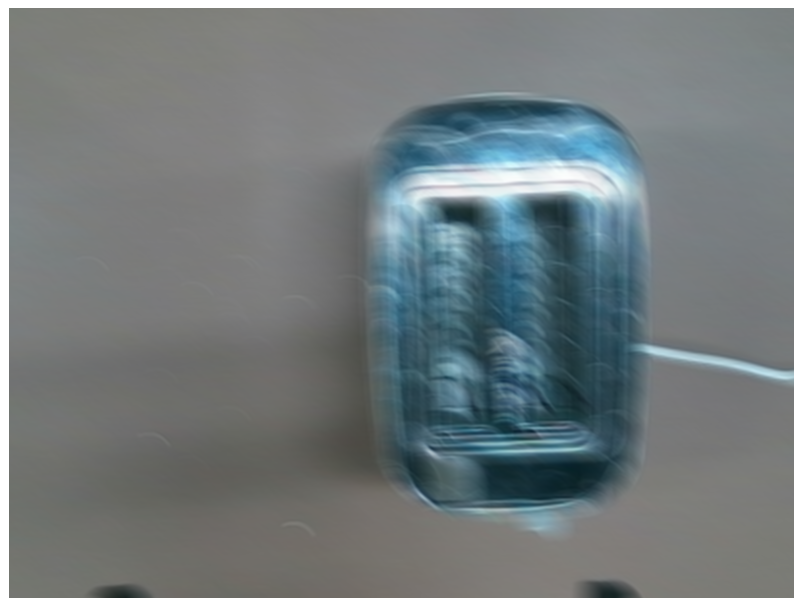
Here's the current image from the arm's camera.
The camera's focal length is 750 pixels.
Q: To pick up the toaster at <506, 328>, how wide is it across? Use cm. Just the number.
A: 15.5
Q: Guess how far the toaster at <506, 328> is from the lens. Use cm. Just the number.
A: 44.4
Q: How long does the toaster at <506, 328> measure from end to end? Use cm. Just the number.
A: 24.5
